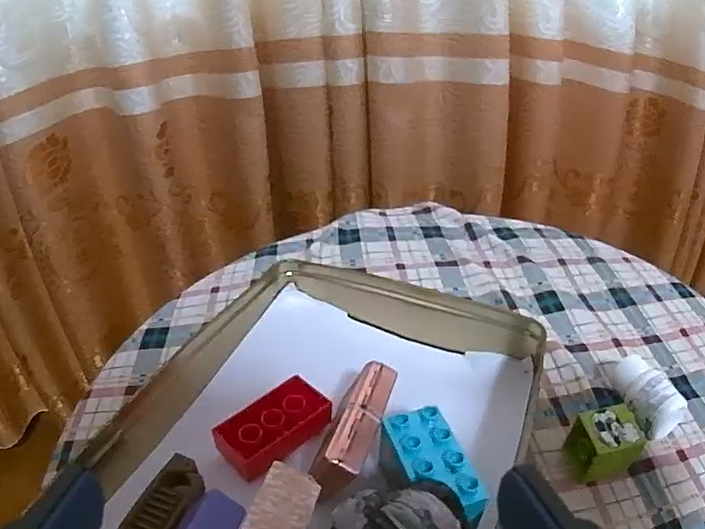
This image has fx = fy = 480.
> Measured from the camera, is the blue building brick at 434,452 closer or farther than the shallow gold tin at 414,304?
closer
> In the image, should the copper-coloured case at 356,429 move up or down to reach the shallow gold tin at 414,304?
up
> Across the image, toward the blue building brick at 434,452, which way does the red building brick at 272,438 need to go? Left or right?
right
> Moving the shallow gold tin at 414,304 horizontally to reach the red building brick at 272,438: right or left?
left
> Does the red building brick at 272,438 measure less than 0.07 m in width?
yep
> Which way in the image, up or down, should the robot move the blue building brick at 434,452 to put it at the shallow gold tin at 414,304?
up
